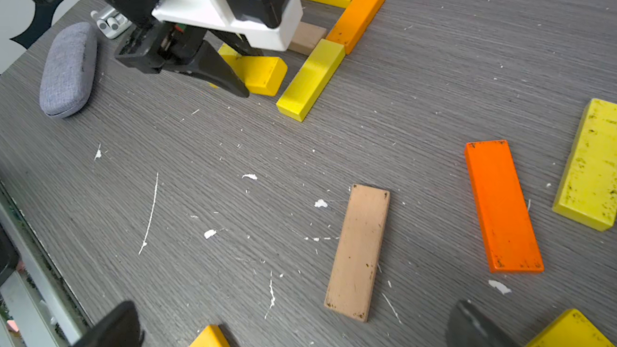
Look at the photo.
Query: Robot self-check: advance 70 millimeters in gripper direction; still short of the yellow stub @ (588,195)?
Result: Yes.
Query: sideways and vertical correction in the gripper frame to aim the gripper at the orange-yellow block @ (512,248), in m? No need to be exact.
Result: Right: 0.14 meters, then down: 0.07 meters.
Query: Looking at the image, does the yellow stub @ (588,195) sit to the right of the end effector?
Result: Yes.
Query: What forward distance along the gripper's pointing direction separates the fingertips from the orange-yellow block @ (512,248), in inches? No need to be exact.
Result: 4 inches.
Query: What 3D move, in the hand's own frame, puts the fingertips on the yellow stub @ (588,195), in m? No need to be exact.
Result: Right: 0.19 meters, then down: 0.04 meters, then forward: 0.11 meters.
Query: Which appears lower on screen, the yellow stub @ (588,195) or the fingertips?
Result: The fingertips.
